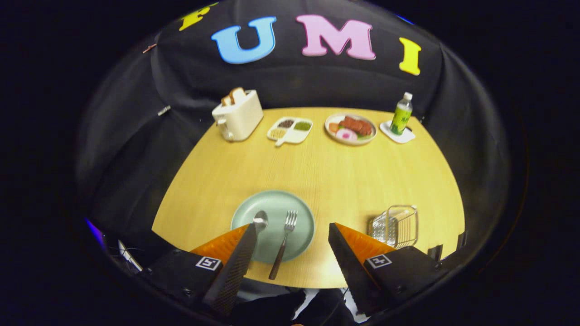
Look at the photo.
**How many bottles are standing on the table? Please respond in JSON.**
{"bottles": 1}

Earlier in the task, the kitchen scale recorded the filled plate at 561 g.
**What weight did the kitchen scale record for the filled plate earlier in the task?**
561 g

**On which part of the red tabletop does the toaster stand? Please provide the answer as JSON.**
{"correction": "The tabletop is not red; it is light wood.", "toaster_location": "far left part of the table"}

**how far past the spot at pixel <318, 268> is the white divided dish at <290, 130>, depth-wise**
31.6 cm

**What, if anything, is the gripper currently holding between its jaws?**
The gripper is not holding anything between its open jaws.

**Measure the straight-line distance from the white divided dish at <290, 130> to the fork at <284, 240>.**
44.3 cm

